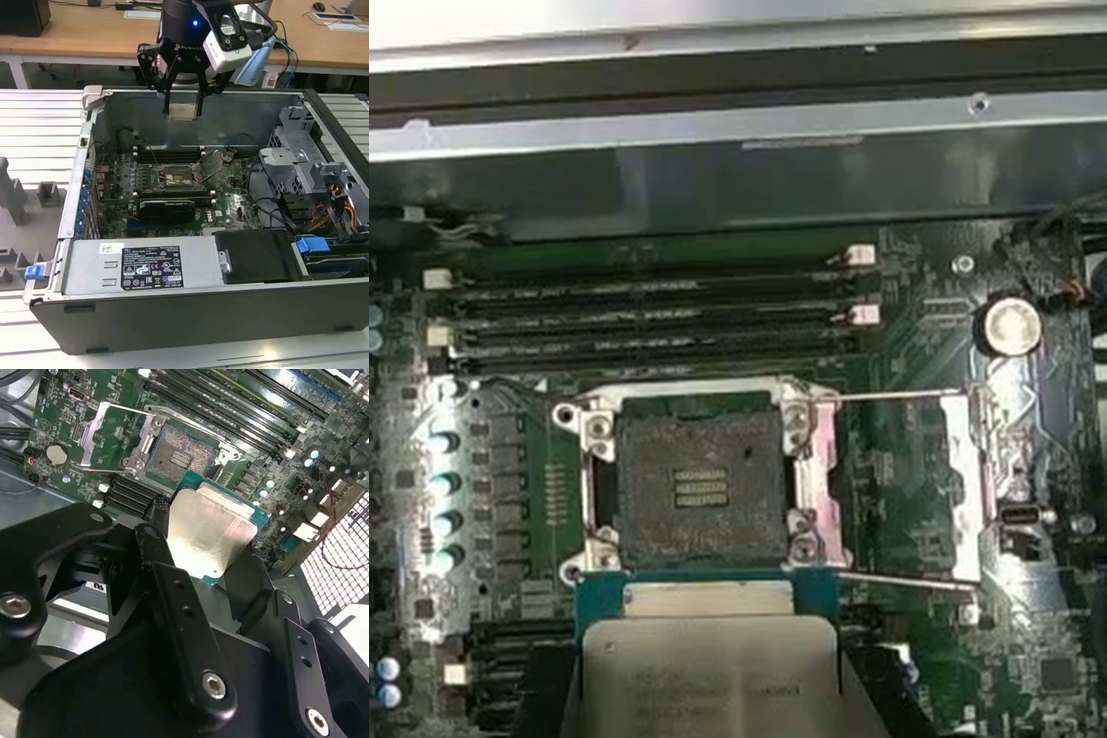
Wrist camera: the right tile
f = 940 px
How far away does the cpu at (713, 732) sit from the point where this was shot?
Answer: approximately 6.3 inches
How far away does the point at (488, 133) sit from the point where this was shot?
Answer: approximately 7.3 inches
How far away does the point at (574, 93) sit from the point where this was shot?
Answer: approximately 7.3 inches
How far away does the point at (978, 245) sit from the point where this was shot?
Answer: approximately 13.6 inches
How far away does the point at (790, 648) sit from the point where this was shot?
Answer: approximately 6.4 inches
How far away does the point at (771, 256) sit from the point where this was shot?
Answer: approximately 13.2 inches
